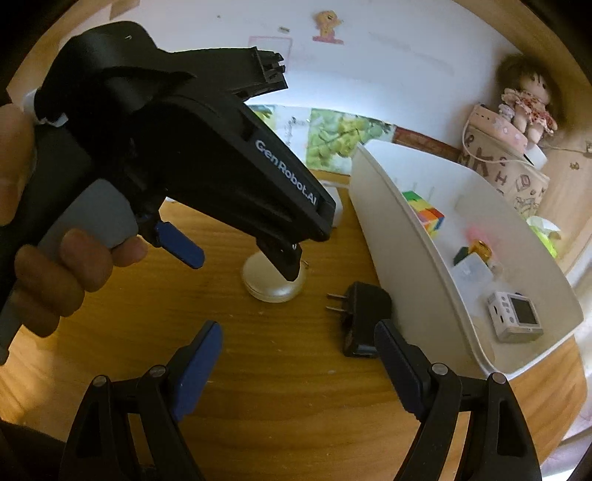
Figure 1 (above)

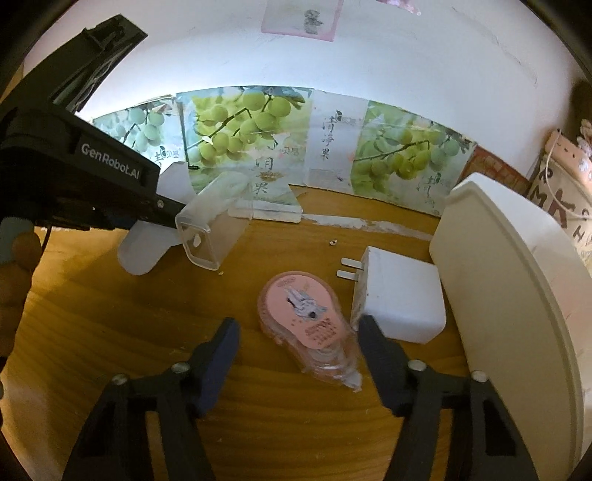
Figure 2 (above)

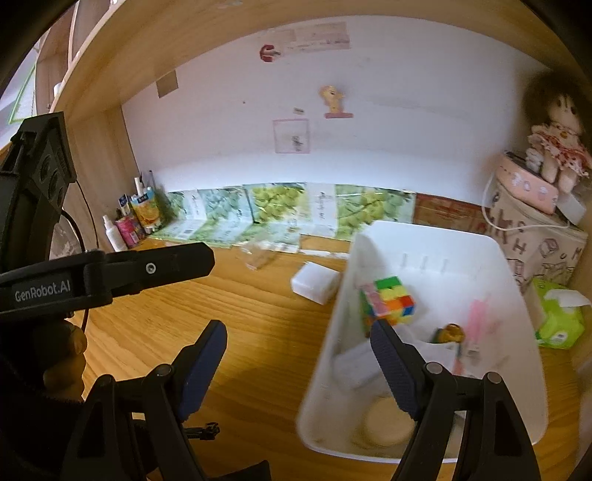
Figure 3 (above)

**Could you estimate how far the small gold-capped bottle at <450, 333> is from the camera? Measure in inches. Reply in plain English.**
It's 8.6 in away.

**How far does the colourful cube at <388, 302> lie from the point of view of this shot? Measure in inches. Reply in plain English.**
I'd estimate 10.0 in.

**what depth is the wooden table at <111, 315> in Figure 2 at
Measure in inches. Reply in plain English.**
4.7 in from the camera.

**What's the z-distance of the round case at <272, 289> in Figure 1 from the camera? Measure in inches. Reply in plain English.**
Maybe 7.0 in.

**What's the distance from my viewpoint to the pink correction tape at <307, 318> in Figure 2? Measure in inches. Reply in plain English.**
I'd say 4.8 in.

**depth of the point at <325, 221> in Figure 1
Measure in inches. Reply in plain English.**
That's 3.6 in.

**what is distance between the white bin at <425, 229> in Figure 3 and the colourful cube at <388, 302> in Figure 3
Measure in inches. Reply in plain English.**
Somewhere around 5.6 in.

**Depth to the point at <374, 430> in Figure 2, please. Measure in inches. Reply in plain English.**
Roughly 3.8 in.

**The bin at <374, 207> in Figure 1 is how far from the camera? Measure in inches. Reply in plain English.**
I'd estimate 8.6 in.

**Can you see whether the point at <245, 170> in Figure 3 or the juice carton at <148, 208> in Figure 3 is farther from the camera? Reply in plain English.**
The juice carton at <148, 208> in Figure 3, by depth.

